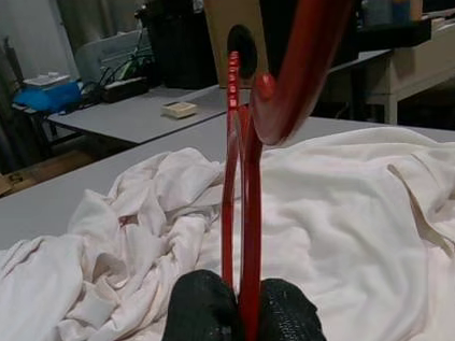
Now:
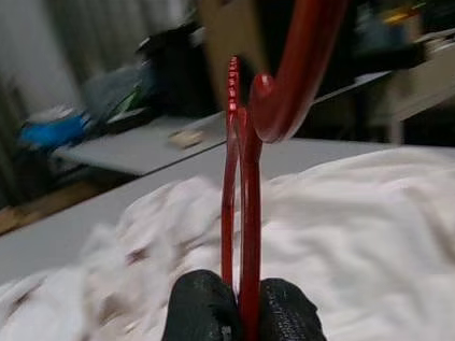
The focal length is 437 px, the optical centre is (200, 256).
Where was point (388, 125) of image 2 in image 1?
[386, 104]
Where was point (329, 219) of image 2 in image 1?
[314, 193]
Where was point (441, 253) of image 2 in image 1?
[416, 228]
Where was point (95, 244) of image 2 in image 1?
[87, 209]
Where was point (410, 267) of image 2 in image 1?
[386, 240]
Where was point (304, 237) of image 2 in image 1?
[289, 209]
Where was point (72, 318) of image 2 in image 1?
[63, 278]
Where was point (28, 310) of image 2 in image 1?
[21, 269]
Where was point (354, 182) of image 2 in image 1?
[341, 158]
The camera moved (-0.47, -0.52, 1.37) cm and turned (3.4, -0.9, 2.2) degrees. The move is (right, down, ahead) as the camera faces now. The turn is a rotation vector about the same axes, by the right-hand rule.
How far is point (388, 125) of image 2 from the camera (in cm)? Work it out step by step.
Match in image 1: (386, 104)
Lens distortion: small
With the camera's turn undone = (386, 104) rotated by (-3.4, 0.9, -2.2) degrees = (385, 125)
Disparity in x = 385 - 388 = -3 px, too small to triangulate
Depth ≈ 105.2 cm
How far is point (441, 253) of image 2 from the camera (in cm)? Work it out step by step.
Match in image 1: (416, 228)
Lens distortion: small
With the camera's turn undone = (416, 228) rotated by (-3.4, 0.9, -2.2) degrees = (423, 245)
Disparity in x = 423 - 441 = -18 px
Pixels from centre = 423 - 200 = 223 px
Depth = (focal length · move right - pixels from centre · move ahead) / disparity = (437 · (-0.47) - 223 · 1.37) / (-18) = (-205.39 - 305.51) / (-18) = -510.9 / (-18) = 28.4 cm
